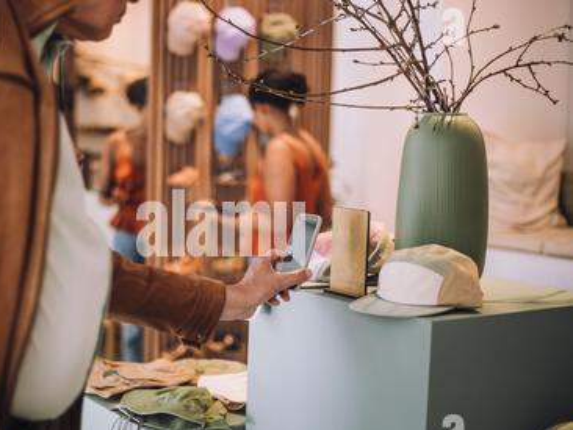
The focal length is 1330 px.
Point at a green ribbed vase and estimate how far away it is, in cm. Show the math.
Location: (445, 186)
Endpoints: (442, 114), (446, 246)
Apparent size = √((446 − 442)² + (246 − 114)²) = 132 px
Real size ≈ 29.0 cm
Depth = focal length × real size ÷ apparent size = 1330 × 29.0 ÷ 132 = 292.2 cm
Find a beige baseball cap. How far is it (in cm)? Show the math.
Location: (425, 285)
Endpoints: (351, 304), (478, 274)
Apparent size = √((478 − 351)² + (304 − 274)²) = 130 px
Real size ≈ 27.0 cm
Depth = focal length × real size ÷ apparent size = 1330 × 27.0 ÷ 130 = 276.2 cm
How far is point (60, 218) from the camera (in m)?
2.302
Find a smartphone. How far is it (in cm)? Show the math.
Location: (301, 243)
Endpoints: (287, 271), (313, 215)
Apparent size = √((313 − 287)² + (271 − 215)²) = 62 px
Real size ≈ 14.1 cm
Depth = focal length × real size ÷ apparent size = 1330 × 14.1 ÷ 62 = 302.5 cm
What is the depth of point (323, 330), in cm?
294.9
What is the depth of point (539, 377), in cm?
287.1
